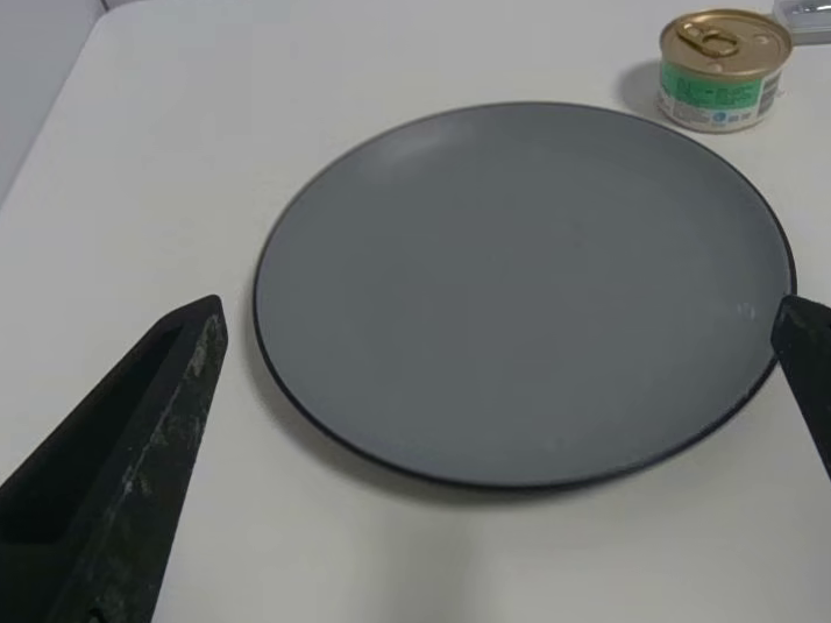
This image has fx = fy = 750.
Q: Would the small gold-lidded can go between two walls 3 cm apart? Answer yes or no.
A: No.
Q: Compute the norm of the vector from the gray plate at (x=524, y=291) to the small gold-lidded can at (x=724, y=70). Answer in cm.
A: 15.7 cm.
